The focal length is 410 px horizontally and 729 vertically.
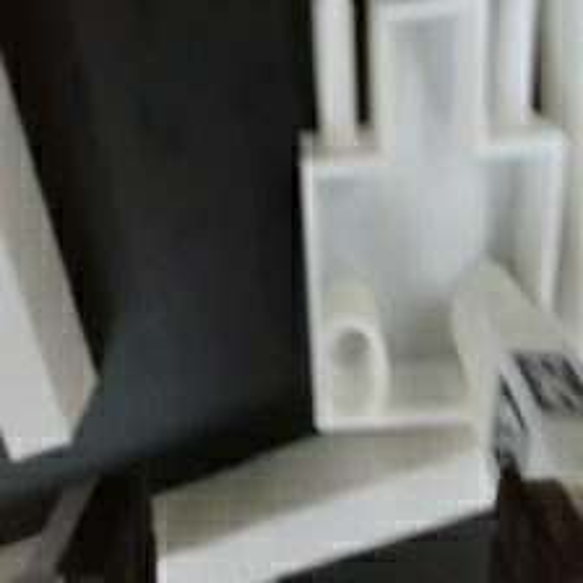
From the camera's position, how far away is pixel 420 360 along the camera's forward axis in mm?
216

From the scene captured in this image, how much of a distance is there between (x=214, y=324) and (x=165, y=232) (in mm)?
35

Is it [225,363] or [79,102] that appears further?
[225,363]

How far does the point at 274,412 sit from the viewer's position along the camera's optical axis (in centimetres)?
22.5

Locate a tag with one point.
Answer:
(547, 391)

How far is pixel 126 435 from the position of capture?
0.229 metres

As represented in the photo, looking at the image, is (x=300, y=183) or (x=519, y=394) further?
(x=300, y=183)

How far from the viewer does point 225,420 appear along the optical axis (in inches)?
8.89

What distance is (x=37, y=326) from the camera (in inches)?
7.31

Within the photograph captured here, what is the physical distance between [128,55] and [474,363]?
17.1cm

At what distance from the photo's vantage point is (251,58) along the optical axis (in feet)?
0.593

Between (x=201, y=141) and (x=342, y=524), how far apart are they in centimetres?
12.6

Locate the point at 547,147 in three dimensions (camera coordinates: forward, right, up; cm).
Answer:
(17.0, 10.4, 3.2)

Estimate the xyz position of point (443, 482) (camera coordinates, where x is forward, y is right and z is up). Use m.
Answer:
(0.202, 0.073, -0.054)

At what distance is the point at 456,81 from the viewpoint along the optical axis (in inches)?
7.19

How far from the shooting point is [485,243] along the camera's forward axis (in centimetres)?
20.0

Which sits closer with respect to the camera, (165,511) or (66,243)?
(66,243)
